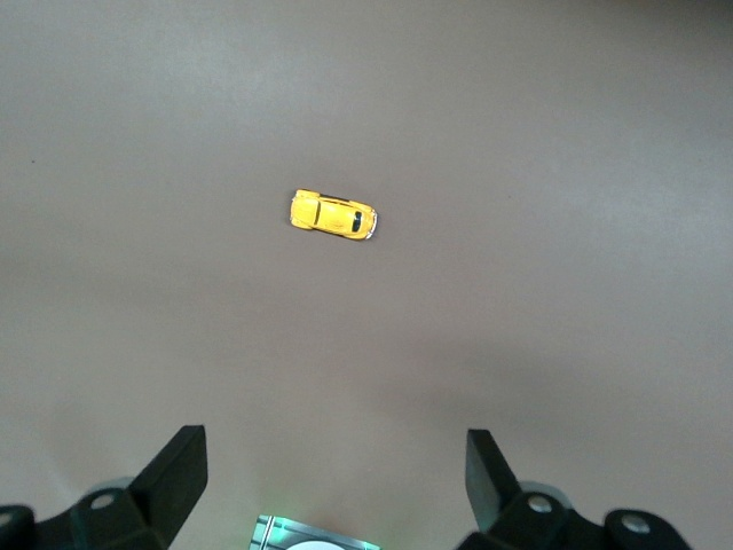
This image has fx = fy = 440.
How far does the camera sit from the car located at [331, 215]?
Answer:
21.4 in
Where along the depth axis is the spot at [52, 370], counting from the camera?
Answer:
24.8 in
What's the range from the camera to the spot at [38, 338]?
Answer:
24.4 in
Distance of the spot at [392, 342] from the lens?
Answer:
24.1 in
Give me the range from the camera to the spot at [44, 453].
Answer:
25.9 in
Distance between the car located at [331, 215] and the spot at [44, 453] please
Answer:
22.3 in
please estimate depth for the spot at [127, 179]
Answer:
22.6 in
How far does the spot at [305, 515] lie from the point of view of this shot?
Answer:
26.4 in
